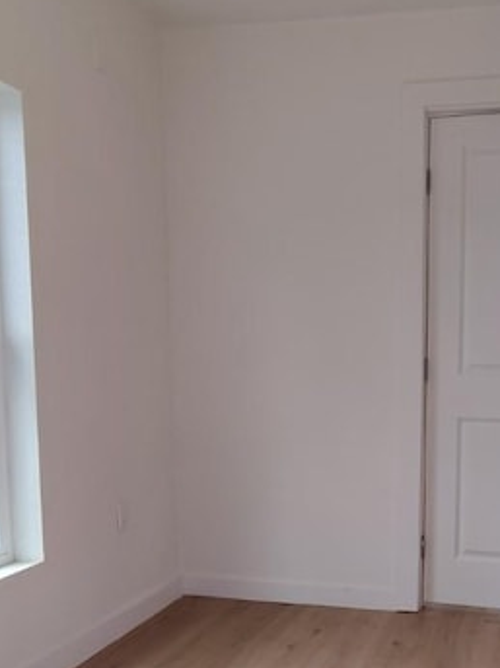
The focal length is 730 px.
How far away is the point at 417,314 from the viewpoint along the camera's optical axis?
2.95 meters

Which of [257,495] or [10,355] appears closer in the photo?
[10,355]

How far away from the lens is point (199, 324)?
10.9ft

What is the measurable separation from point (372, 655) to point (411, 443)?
880mm

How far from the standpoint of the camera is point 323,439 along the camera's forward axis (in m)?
3.10

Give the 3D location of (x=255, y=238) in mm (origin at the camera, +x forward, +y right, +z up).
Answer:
(3242, 49, 380)

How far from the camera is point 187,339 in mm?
3344

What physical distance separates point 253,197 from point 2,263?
113 cm

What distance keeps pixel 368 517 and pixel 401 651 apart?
63 cm

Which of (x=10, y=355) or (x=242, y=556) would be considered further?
(x=242, y=556)

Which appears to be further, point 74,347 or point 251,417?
point 251,417

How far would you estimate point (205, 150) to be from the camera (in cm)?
333

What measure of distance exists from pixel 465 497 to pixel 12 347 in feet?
5.94

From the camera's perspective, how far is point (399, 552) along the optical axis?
9.68ft

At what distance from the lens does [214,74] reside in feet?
10.9

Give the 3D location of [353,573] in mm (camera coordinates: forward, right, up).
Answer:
(3038, 453, -1058)

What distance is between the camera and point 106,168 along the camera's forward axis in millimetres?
2944

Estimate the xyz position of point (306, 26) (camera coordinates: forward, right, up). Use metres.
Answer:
(3.19, 0.26, 1.22)

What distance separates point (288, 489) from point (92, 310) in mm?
1102

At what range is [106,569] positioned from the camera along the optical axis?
9.15 feet

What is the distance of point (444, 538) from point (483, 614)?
0.36 m
